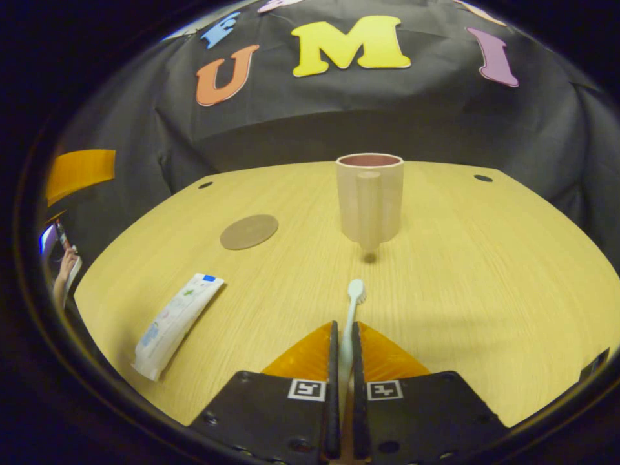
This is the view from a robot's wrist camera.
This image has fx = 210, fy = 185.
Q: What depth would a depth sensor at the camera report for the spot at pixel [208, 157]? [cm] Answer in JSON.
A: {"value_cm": 65.3}
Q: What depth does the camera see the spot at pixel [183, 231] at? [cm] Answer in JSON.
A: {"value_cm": 37.5}
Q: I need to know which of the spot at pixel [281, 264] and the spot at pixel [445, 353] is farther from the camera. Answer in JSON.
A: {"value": "spot at pixel [281, 264]"}
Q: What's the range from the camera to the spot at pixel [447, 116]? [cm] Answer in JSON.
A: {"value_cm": 40.4}
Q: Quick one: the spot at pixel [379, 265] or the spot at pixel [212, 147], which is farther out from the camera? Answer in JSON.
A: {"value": "spot at pixel [212, 147]"}
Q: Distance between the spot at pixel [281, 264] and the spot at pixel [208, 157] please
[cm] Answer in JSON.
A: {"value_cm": 64.5}
